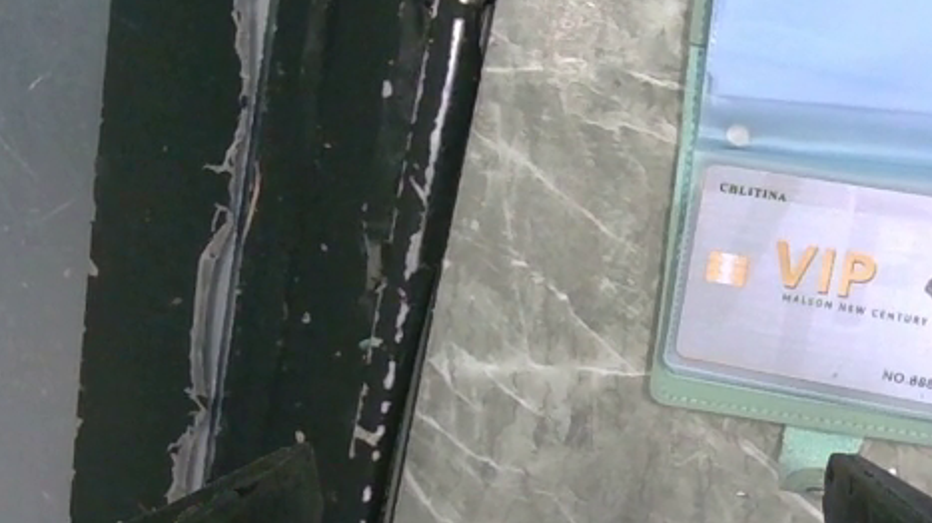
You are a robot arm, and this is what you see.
Operator: Would rotating the camera to the right push the card holder at 909,6 further from the centre of view?
Robot: no
Operator: Does a rightward nudge carry the pale credit card at 849,286 away from the centre or toward the centre of the image?
Robot: away from the centre
Operator: If a printed copy of the photo were rotated by 180 degrees twice, where would the card holder at 909,6 be, right or left?
Robot: right
Operator: Scanning the camera image from right to left, does the pale credit card at 849,286 show up earlier than the gripper?
Robot: yes
